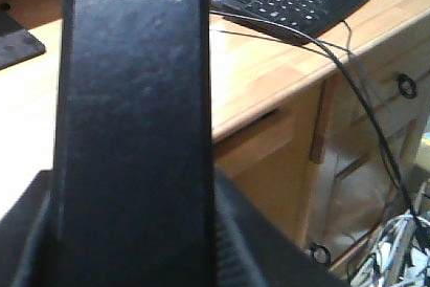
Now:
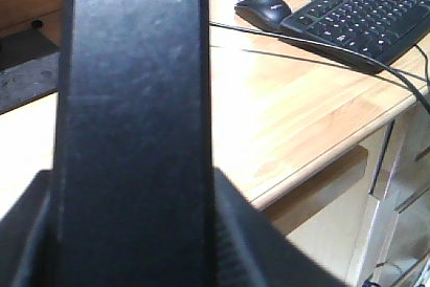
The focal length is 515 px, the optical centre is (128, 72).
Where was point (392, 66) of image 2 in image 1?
[318, 38]
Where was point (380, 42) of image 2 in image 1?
[308, 17]
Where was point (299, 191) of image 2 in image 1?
[227, 145]
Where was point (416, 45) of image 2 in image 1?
[344, 21]
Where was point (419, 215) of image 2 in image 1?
[364, 184]
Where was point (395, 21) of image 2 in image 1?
[326, 0]
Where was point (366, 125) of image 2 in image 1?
[287, 87]
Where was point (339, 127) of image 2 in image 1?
[263, 89]
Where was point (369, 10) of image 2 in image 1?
out of view
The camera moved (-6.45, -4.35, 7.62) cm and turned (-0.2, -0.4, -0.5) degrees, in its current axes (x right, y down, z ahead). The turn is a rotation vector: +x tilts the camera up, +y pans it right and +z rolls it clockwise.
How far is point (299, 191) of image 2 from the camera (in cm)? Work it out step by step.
Match in image 1: (227, 145)
Lens distortion: small
Corrected for the turn = (227, 145) rotated by (0.2, 0.4, 0.5) degrees = (230, 144)
Parallax in x = 230 − 299 = -69 px
Pixels from centre = 230 − 128 = 102 px
Depth = (focal length × move right − pixels from centre × move ahead) ÷ parallax = (515 × (-6.45) − 102 × 7.62) ÷ (-69) = (-3321.75 − 777.24) ÷ (-69) = -4098.99 ÷ (-69) = 59.4 cm
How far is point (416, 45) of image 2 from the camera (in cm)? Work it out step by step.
Match in image 1: (344, 21)
Lens distortion: small
Corrected for the turn = (344, 21) rotated by (0.2, 0.4, 0.5) degrees = (349, 21)
Parallax in x = 349 − 416 = -67 px
Pixels from centre = 349 − 128 = 221 px
Depth = (focal length × move right − pixels from centre × move ahead) ÷ parallax = (515 × (-6.45) − 221 × 7.62) ÷ (-67) = (-3321.75 − 1684.02) ÷ (-67) = -5005.77 ÷ (-67) = 74.7 cm
